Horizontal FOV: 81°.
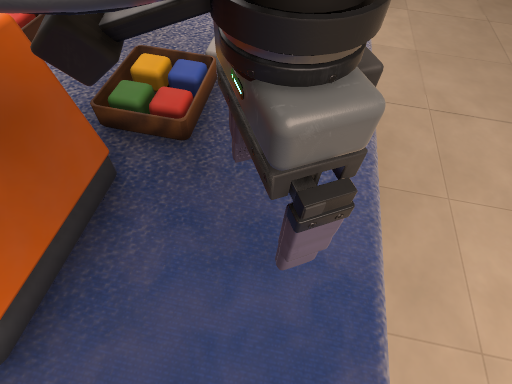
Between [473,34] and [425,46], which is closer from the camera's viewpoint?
[425,46]

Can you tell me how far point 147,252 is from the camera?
286 millimetres

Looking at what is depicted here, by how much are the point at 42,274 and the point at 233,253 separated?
0.161 m

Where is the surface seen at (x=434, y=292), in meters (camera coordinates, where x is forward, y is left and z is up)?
(1.041, -0.623, -0.351)

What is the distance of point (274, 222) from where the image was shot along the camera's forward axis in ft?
1.024

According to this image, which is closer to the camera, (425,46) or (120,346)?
(120,346)

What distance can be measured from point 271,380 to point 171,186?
0.211 m

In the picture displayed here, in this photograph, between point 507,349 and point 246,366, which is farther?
point 507,349

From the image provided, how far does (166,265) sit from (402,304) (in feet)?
3.234

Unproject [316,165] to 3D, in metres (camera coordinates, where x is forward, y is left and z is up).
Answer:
(0.135, -0.027, 0.012)

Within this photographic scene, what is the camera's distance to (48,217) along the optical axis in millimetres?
231

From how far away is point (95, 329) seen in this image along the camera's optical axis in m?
0.246

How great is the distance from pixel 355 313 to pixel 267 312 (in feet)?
0.256

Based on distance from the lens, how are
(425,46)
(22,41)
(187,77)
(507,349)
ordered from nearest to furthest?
(22,41)
(187,77)
(507,349)
(425,46)

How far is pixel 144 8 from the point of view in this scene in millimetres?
110

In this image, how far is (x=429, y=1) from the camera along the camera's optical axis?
2.406m

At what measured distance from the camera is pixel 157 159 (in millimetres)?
353

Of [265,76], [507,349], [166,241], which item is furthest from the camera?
[507,349]

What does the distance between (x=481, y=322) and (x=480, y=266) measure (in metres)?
0.212

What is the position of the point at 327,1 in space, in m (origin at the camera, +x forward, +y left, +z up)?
(0.095, -0.023, 0.061)

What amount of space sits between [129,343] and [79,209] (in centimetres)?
12.9

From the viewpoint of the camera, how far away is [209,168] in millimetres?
349

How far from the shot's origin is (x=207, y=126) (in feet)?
1.277
